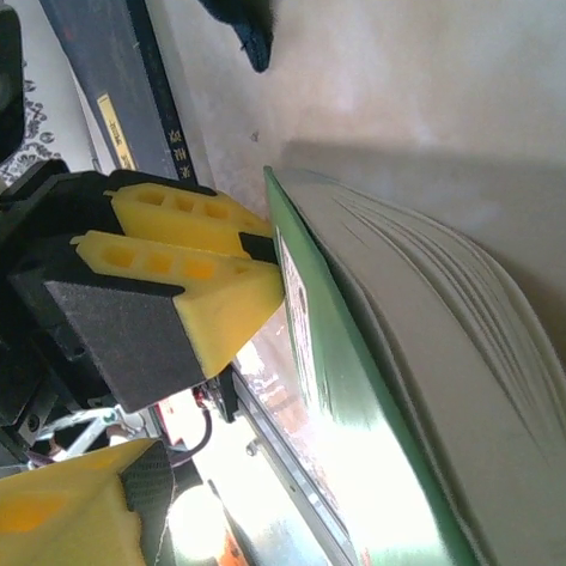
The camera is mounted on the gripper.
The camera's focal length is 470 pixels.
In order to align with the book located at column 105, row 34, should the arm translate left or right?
Going by the photo, left.
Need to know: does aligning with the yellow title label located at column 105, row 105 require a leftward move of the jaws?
yes
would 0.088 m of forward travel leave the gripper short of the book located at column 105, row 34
yes
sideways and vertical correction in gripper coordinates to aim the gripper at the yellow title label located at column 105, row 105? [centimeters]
It's 14.6 cm left and 4.5 cm up in the gripper's frame.
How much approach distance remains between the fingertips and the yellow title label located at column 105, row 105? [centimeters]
Approximately 24.9 cm.
